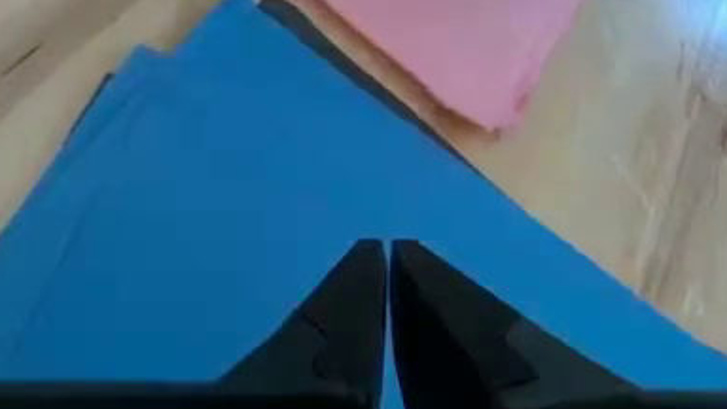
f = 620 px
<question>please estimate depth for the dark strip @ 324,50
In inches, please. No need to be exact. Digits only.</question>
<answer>9</answer>
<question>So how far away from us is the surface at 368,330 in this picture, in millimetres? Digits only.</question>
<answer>70</answer>
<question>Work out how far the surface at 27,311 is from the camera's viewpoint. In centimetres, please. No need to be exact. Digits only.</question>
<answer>15</answer>
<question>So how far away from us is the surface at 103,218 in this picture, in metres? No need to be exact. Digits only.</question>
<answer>0.16</answer>
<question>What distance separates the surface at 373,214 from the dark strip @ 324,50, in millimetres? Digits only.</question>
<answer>63</answer>
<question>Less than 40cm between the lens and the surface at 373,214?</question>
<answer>Yes.</answer>
